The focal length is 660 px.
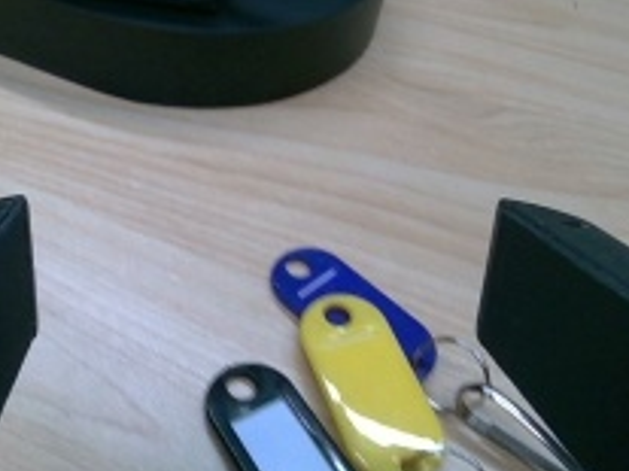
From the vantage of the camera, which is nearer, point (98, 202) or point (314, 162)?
point (98, 202)

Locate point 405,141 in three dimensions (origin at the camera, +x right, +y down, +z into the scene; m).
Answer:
(0.029, -0.031, 0.223)

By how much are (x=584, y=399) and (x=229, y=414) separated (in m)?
0.080

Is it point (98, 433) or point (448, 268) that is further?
point (448, 268)

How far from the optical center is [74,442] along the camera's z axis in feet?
0.448

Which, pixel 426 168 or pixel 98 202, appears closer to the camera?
pixel 98 202

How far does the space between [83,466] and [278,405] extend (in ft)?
0.144

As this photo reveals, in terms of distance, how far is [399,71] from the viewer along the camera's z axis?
0.820 ft

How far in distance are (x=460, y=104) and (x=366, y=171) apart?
54 millimetres

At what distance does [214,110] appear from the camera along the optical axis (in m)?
0.216

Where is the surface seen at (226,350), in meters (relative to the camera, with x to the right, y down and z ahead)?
(-0.022, 0.028, 0.159)

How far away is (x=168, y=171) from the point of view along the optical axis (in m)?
0.194

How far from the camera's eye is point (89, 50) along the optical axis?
0.201 metres

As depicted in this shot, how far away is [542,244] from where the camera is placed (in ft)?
0.308

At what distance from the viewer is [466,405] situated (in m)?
0.158

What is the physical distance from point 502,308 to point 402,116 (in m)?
0.139

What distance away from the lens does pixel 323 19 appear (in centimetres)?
21.0

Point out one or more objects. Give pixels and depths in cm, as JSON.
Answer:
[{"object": "white label", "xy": [284, 451], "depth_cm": 14.2}]
